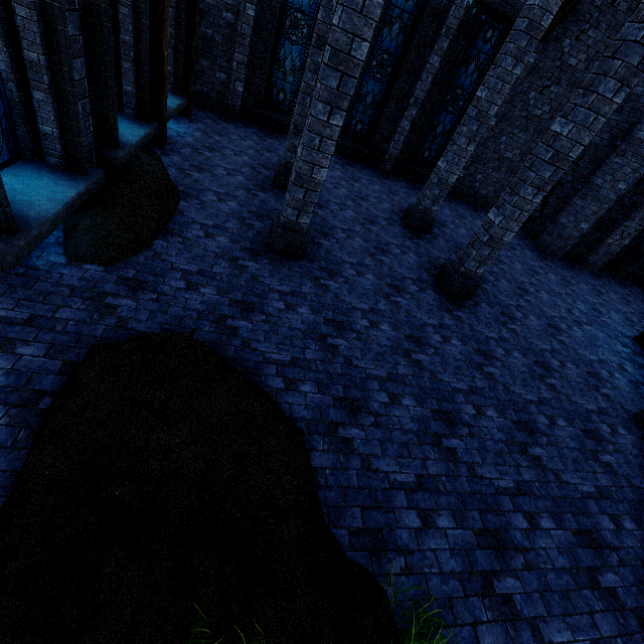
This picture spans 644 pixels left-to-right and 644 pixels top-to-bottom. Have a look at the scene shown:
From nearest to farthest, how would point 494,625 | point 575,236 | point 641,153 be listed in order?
1. point 494,625
2. point 641,153
3. point 575,236

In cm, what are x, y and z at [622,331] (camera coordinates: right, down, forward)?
(881, 28, 945)

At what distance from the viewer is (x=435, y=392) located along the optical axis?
491 centimetres

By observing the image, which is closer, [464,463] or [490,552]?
[490,552]

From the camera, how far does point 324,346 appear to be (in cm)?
481

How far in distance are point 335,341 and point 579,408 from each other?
4.79 meters

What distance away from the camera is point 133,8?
566 centimetres

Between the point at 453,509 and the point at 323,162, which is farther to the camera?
the point at 323,162

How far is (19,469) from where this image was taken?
2619mm

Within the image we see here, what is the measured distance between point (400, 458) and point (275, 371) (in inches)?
73.9

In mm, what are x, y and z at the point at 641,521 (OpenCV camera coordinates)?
(4442, 2777, 4477)

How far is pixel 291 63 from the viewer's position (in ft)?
35.3

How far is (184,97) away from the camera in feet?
30.0

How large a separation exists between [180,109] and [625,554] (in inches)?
493

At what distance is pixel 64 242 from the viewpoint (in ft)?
14.8

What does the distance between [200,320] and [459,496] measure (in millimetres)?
3910

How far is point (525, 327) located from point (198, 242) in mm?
7315

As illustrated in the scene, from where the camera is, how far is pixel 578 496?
441cm

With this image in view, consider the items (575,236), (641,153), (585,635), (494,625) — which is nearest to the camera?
(494,625)

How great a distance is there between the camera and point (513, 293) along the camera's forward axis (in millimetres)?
8719

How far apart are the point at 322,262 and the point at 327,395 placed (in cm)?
318

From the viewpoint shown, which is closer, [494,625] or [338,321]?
[494,625]

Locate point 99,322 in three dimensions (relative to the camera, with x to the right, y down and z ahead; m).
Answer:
(-2.64, 0.01, 3.82)
